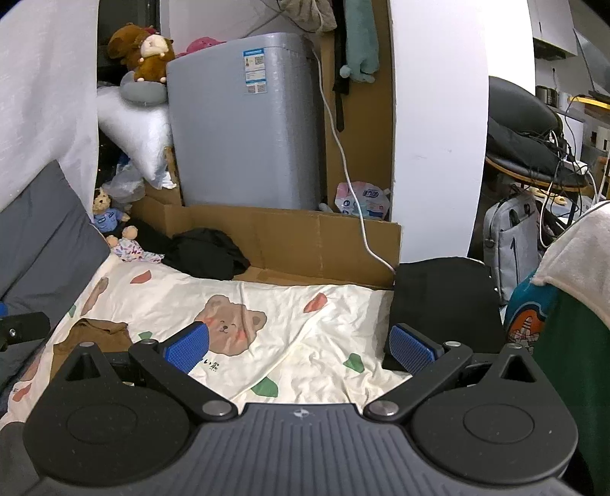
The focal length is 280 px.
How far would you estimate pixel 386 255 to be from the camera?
770 millimetres

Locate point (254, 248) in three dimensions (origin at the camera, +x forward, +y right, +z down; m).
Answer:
(0.957, -0.168, -0.032)

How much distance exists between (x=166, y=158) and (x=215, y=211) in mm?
287

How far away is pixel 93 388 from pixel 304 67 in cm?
102.8

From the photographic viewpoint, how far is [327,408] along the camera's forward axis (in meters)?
0.059

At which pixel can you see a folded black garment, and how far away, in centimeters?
(442, 298), 60.8 centimeters

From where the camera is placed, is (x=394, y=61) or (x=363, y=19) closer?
(x=394, y=61)

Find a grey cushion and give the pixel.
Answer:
[42,237]

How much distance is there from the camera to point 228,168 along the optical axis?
885 mm

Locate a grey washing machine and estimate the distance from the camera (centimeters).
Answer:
[244, 122], 78.3 centimeters

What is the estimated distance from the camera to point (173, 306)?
78.8 cm

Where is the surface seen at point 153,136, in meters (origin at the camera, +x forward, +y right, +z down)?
(0.838, -0.535, -0.435)

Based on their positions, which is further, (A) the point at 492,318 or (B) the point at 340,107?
(B) the point at 340,107

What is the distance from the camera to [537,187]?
0.616m

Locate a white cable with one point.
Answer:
(342,153)

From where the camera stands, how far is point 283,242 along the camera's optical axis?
89.0cm

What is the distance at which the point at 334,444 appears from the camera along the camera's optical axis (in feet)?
0.154

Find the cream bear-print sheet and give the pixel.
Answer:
(290, 313)

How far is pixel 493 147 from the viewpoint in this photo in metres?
0.640

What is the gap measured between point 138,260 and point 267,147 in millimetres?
630

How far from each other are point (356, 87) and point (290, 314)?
76.8cm

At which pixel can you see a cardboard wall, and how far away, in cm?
(305, 237), 84.6 cm

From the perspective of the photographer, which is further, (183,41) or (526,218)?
(183,41)
